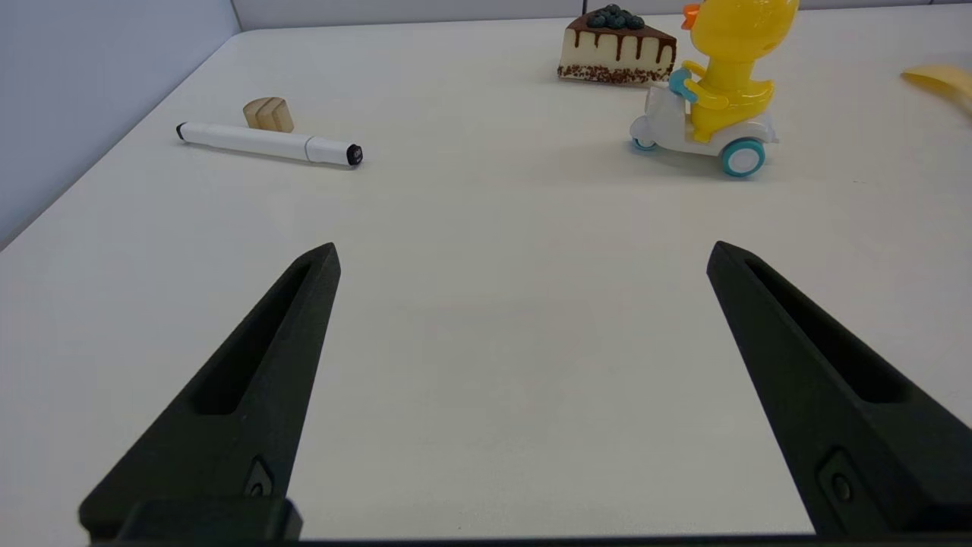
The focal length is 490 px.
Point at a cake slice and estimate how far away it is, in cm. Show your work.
Location: (619, 52)
Opposite edges: (563, 38), (675, 51)
Apparent size = √((675 − 563)² + (51 − 38)²) = 113 px
Physical size ≈ 9.2 cm
Depth = focal length × physical size ÷ apparent size = 490 × 9.2 ÷ 113 = 39.9 cm
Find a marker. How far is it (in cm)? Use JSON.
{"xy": [312, 149], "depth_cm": 34.4}
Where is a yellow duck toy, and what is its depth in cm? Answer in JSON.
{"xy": [740, 27], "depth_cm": 26.7}
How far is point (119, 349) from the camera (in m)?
0.23
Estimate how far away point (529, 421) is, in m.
0.20
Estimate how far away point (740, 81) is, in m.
0.29
